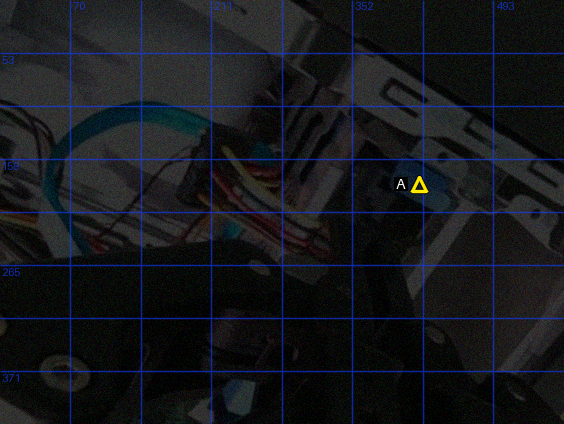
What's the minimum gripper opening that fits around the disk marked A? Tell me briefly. The span of the disk marked A from edge to edge is 1.1 cm.
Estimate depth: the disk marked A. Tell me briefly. The camera sees the disk marked A at a depth of 15.9 cm.
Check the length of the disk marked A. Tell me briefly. Tip to tip, the disk marked A measures about 1.9 cm.
